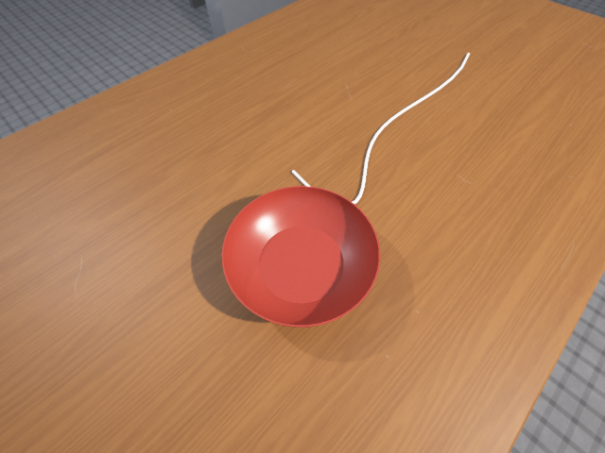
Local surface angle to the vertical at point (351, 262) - 56 deg
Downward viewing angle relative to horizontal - 58 deg
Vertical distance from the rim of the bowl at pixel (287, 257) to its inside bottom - 1.1in
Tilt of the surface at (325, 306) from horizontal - 36 deg
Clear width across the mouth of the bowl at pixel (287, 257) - 4.8in
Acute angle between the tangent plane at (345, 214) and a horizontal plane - 51 deg
